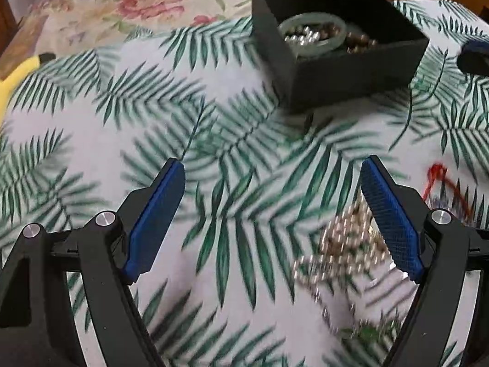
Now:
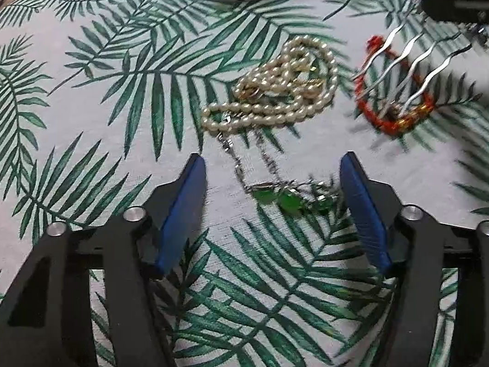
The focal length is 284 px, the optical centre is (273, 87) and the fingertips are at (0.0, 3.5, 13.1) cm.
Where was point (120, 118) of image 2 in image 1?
[208, 267]
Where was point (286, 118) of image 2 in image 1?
[364, 266]
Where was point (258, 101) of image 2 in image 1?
[341, 253]
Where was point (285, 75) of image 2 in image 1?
[362, 224]
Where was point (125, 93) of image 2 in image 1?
[207, 240]
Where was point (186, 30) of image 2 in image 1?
[258, 165]
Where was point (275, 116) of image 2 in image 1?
[355, 265]
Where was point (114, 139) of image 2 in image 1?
[206, 288]
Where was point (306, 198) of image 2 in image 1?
[378, 328]
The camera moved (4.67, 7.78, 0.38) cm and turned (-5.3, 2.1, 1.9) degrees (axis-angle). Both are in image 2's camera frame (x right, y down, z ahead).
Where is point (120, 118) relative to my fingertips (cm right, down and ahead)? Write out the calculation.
In image 1: (208, 267)
Lens distortion: too large to triangulate
Depth by eye ≈ 14.4 cm
Right of the camera ≈ -8.7 cm
Down from the camera ≈ 1.8 cm
From the fingertips = (right, down, depth) − fingertips = (-8.7, 1.8, 14.4) − (0.0, 3.5, 13.1) = (-8.7, -1.7, 1.3) cm
If I closed now, would that point be between the fingertips? no
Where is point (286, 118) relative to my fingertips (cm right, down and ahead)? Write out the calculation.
In image 1: (364, 266)
Lens distortion: too large to triangulate
Depth by eye ≈ 14.7 cm
Right of the camera = (x − centre x) × depth ÷ focal length = (286 − 273) × 14.7 ÷ 284 = 0.7 cm
Down from the camera = (y − centre y) × depth ÷ focal length = (118 − 87) × 14.7 ÷ 284 = 1.6 cm
From the fingertips = (right, down, depth) − fingertips = (0.7, 1.6, 14.7) − (0.0, 3.5, 13.1) = (0.7, -1.9, 1.6) cm
If I closed now, would that point be between the fingertips? no
